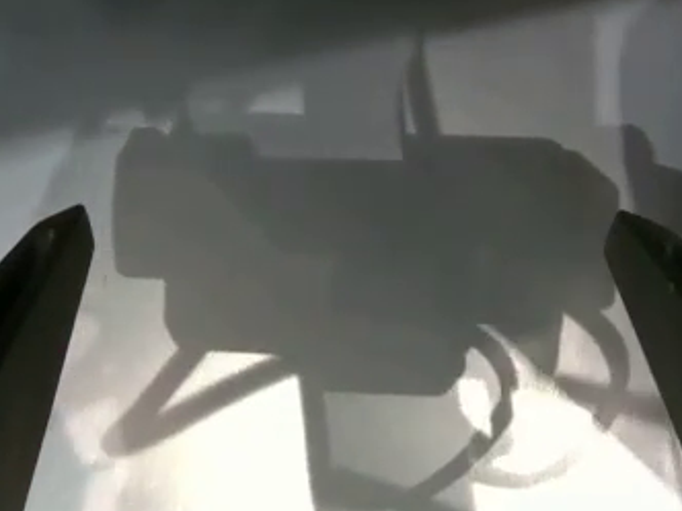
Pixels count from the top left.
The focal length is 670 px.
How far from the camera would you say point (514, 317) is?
I'd say 0.17 m.
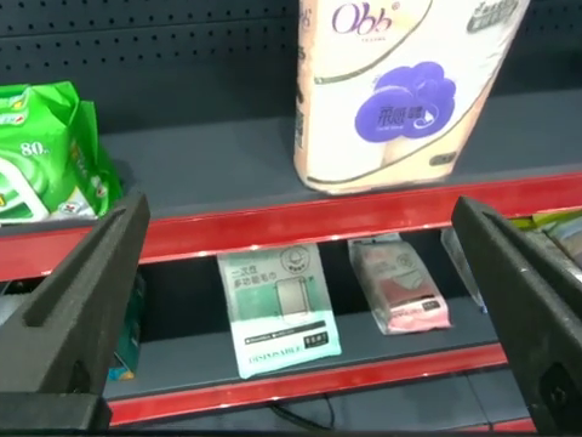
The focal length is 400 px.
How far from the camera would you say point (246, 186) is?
I'd say 0.37 m.
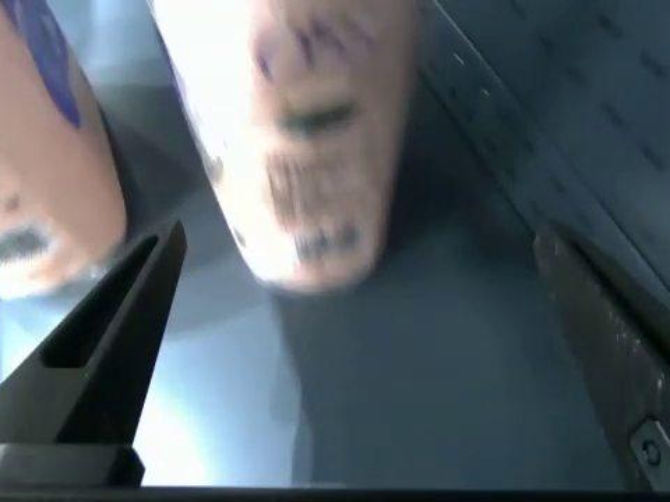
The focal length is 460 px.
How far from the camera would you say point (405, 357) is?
I'd say 0.22 m.
